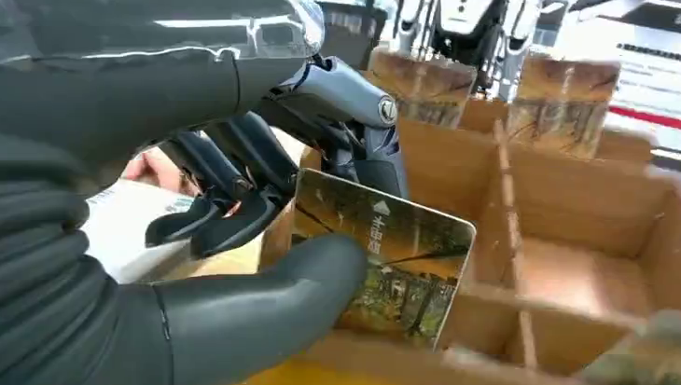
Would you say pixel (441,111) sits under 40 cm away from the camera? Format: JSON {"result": true}
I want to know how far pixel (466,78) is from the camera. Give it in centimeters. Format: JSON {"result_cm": 23.0}
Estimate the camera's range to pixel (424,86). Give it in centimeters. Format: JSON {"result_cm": 23.8}
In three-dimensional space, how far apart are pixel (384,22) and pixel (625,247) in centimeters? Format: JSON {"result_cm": 103.0}
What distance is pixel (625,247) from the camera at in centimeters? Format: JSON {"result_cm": 23.6}
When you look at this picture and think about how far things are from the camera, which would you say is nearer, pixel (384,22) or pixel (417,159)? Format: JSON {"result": "pixel (417,159)"}
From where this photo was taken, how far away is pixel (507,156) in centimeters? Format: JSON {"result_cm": 23.3}
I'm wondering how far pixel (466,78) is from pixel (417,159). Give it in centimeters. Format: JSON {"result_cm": 5.8}
